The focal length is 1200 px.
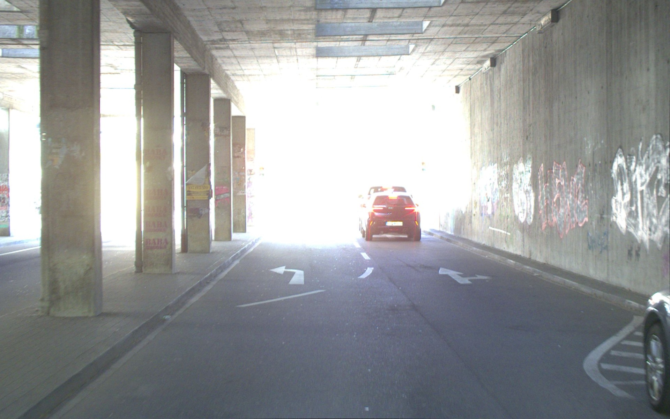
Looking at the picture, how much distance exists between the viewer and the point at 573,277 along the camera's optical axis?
20.8 metres

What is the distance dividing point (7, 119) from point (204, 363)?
32948 millimetres

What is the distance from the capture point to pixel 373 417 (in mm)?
8062

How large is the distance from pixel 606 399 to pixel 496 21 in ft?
52.6

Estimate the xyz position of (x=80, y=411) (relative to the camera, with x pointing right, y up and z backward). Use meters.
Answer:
(-1.73, -1.40, -8.18)

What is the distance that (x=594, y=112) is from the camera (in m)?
20.8

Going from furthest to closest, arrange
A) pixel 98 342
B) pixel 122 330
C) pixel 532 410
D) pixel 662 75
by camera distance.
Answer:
1. pixel 662 75
2. pixel 122 330
3. pixel 98 342
4. pixel 532 410

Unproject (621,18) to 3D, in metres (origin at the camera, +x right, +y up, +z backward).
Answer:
(4.55, 2.92, -18.81)

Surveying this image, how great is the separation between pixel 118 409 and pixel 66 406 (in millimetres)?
417

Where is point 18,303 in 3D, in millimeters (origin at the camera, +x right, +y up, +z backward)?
(-4228, -1315, -16091)

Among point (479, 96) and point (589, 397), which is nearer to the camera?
point (589, 397)

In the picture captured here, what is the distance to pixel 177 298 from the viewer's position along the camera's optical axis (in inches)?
613

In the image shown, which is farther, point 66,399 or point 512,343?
point 512,343

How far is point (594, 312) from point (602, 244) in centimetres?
503

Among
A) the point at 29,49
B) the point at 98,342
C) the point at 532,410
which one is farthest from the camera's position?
the point at 29,49

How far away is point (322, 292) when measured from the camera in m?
18.1

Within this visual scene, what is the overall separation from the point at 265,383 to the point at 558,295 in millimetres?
9189

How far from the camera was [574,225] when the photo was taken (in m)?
22.5

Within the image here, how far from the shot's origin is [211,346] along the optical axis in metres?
11.6

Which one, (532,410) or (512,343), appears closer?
(532,410)

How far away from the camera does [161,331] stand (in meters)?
12.9

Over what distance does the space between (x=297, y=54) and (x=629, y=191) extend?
12.6m

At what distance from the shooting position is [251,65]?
31237mm
